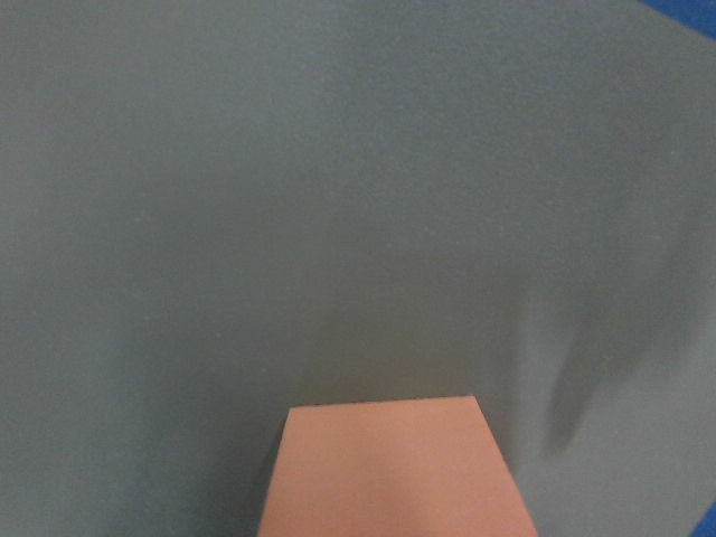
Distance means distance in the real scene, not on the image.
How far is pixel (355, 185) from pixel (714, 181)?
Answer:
0.106 meters
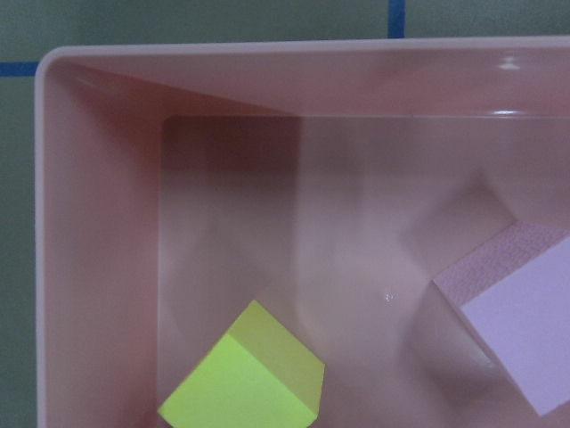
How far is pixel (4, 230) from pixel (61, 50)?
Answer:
0.187 meters
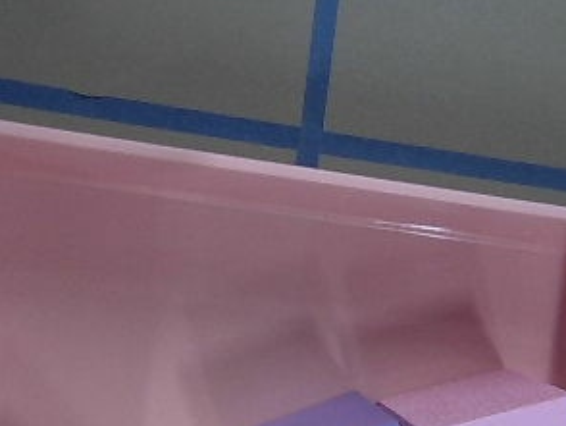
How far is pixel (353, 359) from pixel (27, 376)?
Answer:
0.142 meters
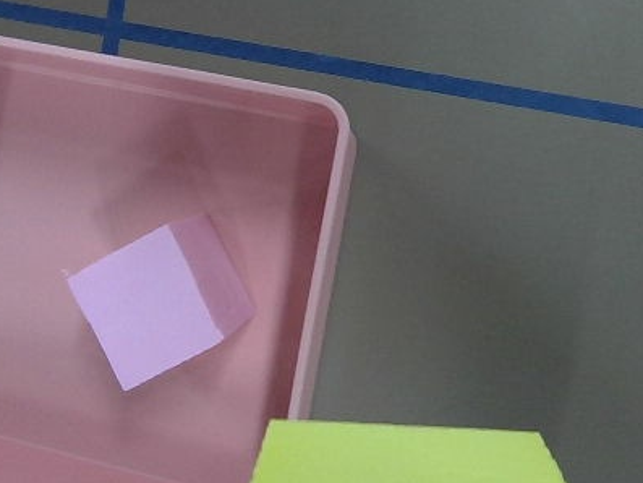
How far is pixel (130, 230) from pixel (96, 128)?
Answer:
0.062 meters
